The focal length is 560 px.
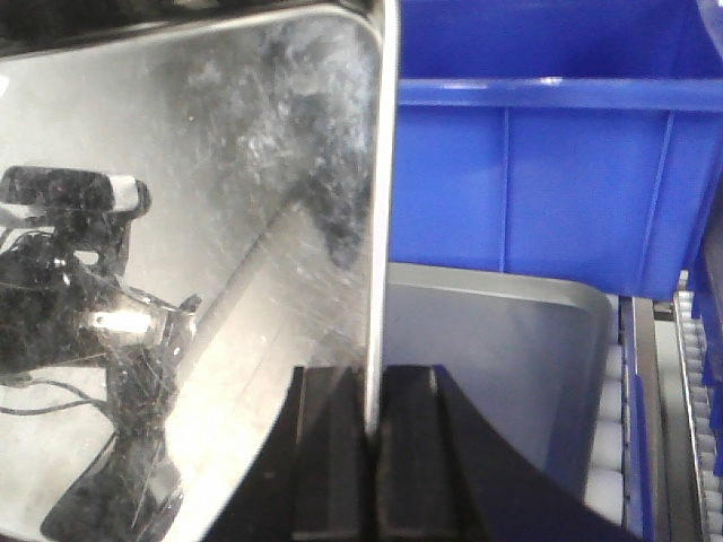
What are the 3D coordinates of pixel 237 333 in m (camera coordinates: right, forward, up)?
(-0.035, 0.160, -0.024)

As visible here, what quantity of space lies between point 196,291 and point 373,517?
10.5 centimetres

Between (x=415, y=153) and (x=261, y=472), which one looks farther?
(x=415, y=153)

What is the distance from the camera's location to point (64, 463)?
180 millimetres

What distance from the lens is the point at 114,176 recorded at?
0.173 m

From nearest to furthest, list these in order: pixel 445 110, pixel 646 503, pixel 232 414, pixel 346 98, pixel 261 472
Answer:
pixel 261 472, pixel 346 98, pixel 232 414, pixel 646 503, pixel 445 110

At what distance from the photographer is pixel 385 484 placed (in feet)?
0.275

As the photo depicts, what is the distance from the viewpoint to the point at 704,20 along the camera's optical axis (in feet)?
1.502

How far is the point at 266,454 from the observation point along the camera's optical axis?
90 millimetres

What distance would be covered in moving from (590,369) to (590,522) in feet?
1.145

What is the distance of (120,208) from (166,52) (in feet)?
0.162

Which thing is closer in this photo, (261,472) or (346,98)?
(261,472)

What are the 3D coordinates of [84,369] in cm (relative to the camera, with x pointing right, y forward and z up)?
(-8.8, 17.9, -3.8)

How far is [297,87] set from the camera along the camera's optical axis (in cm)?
13.9

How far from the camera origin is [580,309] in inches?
16.85

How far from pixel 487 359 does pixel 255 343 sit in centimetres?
28.4

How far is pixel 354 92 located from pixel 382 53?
13 millimetres

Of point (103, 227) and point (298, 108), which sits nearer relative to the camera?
point (298, 108)

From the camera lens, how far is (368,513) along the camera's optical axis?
0.079m

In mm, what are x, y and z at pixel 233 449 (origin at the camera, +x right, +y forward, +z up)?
(-38, 166, -59)

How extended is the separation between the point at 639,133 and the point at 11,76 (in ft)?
1.106

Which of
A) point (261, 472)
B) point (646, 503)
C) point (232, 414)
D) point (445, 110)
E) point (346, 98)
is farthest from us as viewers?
point (445, 110)

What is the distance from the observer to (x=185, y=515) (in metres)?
0.159
